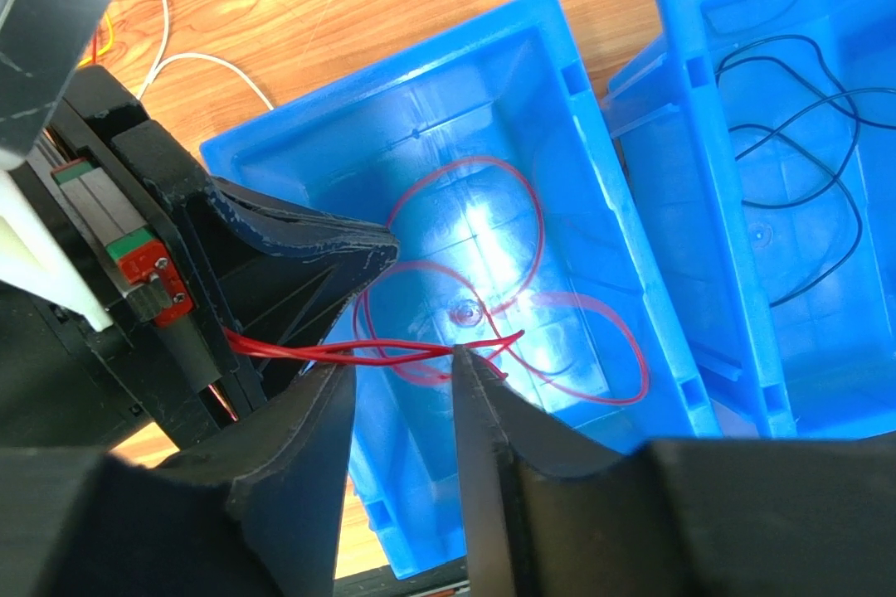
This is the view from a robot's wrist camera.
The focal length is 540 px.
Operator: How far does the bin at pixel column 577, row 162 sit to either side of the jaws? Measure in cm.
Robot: Right: 7.4 centimeters.
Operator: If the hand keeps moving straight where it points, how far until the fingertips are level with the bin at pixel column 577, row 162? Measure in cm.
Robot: 10.4 centimeters.
